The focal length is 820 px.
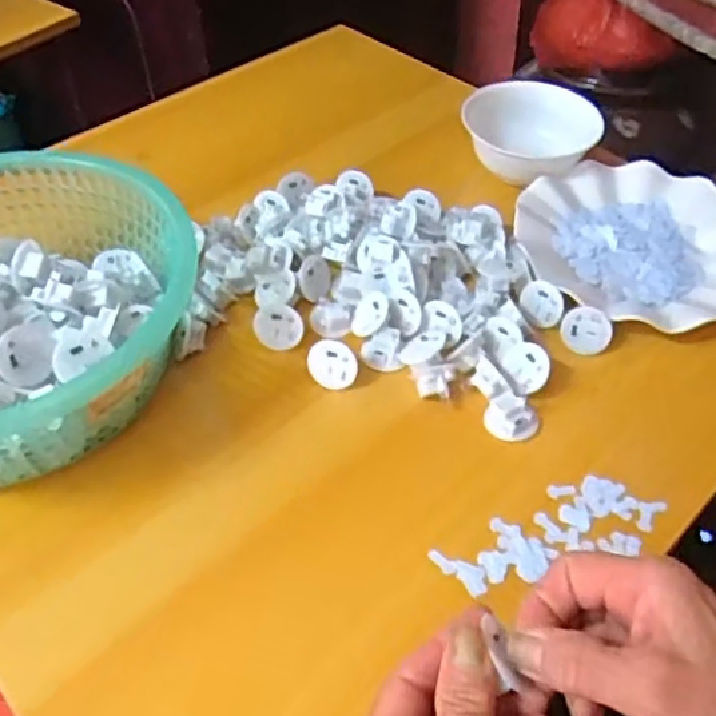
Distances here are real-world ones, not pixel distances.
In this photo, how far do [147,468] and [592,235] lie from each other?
0.365 m

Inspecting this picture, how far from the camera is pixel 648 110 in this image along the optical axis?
1.139 metres

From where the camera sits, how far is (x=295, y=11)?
51.76 inches

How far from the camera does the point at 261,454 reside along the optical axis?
51.3 centimetres

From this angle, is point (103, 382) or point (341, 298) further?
point (341, 298)

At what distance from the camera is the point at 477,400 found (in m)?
0.519

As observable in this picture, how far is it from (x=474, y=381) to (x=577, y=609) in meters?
0.188

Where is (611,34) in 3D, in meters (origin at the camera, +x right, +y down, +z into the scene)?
(0.331, -0.425, 1.016)

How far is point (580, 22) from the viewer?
1.049 m

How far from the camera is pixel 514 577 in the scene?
44.1 cm

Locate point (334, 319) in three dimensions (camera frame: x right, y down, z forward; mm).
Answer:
(-15, -29, 561)

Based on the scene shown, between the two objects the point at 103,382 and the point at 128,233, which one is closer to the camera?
the point at 103,382

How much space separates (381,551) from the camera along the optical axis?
0.470 m

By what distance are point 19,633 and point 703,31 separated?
0.763m

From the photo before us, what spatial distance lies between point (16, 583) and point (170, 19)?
28.15 inches

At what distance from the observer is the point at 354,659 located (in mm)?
427

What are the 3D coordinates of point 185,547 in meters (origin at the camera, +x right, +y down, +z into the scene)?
(-0.094, 0.101, 0.463)

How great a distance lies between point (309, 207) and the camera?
0.613m

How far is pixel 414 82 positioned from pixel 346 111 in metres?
0.078

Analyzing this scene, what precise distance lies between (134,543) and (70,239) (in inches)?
9.57
